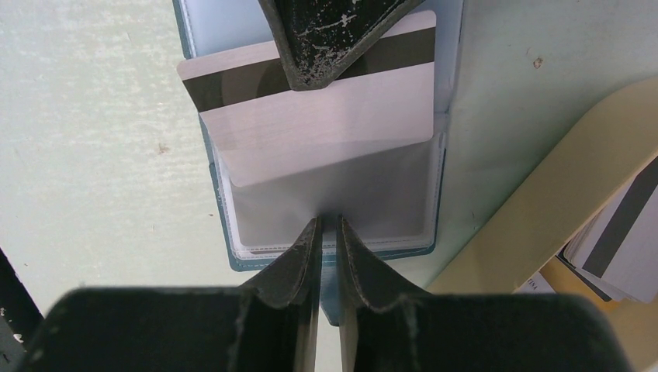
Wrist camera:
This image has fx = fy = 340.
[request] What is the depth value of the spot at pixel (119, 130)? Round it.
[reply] 14 centimeters
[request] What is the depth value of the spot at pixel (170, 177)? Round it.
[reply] 15 centimeters
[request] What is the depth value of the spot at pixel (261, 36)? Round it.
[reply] 12 centimeters
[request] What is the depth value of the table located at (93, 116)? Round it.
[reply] 13 centimeters
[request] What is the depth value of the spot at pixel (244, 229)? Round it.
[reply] 16 centimeters
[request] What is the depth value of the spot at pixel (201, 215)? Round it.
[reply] 16 centimeters
